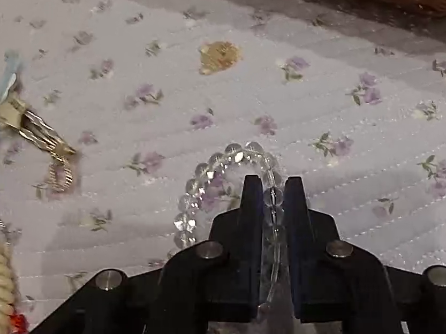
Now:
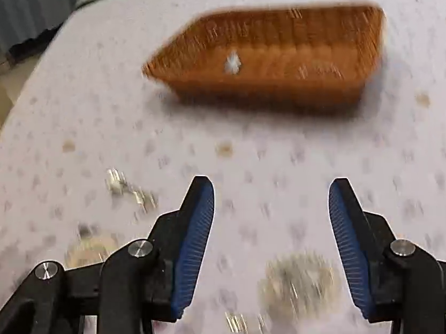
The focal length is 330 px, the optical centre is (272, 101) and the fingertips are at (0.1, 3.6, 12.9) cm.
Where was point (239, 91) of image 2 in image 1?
out of view
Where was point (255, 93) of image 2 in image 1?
out of view
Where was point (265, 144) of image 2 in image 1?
[303, 54]
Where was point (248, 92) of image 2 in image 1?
out of view
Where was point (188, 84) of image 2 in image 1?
out of view
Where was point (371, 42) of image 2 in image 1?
out of view
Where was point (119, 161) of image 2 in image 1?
[29, 64]
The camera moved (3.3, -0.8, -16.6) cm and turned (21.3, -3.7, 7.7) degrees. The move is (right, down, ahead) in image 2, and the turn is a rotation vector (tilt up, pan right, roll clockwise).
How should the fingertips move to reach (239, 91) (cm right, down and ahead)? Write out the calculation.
Match in image 1: out of view, so can't triangulate
Depth ≈ 36.5 cm
Right of the camera = (x − centre x) × depth ÷ focal length = (239 − 272) × 36.5 ÷ 330 = -3.6 cm
Down from the camera = (y − centre y) × depth ÷ focal length = (91 − 101) × 36.5 ÷ 330 = -1.1 cm
Offset = (right, down, depth) − fingertips = (-3.6, -1.1, 36.5) − (0.1, 3.6, 12.9) = (-3.7, -4.7, 23.6) cm
Between the fingers? no
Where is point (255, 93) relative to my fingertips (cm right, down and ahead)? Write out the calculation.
Match in image 1: out of view, so can't triangulate
Depth ≈ 35.7 cm
Right of the camera = (x − centre x) × depth ÷ focal length = (255 − 272) × 35.7 ÷ 330 = -1.8 cm
Down from the camera = (y − centre y) × depth ÷ focal length = (93 − 101) × 35.7 ÷ 330 = -0.9 cm
Offset = (right, down, depth) − fingertips = (-1.8, -0.9, 35.7) − (0.1, 3.6, 12.9) = (-1.9, -4.5, 22.8) cm
Between the fingers? no
